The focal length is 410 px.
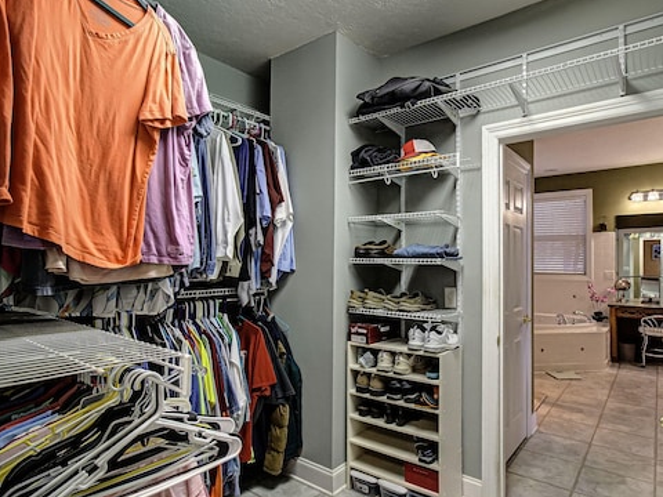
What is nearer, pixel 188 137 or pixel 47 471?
pixel 47 471

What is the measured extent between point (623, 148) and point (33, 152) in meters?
5.75

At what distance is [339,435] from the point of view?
2382 mm

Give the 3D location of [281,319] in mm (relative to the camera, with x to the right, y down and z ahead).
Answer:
(-320, 458, 2639)

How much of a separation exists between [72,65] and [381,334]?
1913 millimetres

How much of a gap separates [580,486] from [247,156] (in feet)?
9.09

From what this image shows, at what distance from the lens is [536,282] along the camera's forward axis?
19.9ft

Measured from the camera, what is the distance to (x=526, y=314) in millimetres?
3122

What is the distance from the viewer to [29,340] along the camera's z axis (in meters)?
0.97

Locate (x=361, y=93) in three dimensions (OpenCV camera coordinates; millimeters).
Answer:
(188, -964, 2569)

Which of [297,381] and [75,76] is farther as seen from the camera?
[297,381]

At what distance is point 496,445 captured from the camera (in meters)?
2.19

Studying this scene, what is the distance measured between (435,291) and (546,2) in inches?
64.7

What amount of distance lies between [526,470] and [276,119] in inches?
111

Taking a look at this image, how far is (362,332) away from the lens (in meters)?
2.36

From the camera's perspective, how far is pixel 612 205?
19.1ft

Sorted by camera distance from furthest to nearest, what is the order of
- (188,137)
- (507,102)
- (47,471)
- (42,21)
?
1. (507,102)
2. (188,137)
3. (42,21)
4. (47,471)

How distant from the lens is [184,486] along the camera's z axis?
96 centimetres

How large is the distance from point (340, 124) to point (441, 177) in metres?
0.68

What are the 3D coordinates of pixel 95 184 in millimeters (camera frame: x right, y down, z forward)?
(-735, -200, 1311)

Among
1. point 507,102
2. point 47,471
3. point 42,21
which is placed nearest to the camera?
point 47,471

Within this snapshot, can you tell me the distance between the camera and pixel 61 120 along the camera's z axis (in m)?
1.19

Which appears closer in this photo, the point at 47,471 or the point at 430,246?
the point at 47,471
